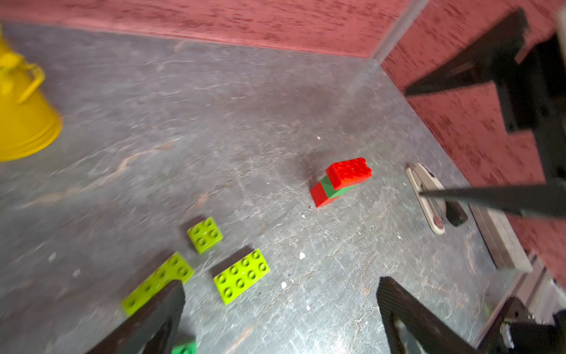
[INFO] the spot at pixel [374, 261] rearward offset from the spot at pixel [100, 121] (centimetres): 5.7
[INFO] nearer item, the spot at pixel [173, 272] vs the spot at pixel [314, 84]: spot at pixel [173, 272]
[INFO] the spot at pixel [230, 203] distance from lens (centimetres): 30.2
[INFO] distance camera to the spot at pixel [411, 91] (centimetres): 19.4
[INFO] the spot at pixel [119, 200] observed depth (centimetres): 25.3
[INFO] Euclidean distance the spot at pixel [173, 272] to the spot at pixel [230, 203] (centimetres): 10.9
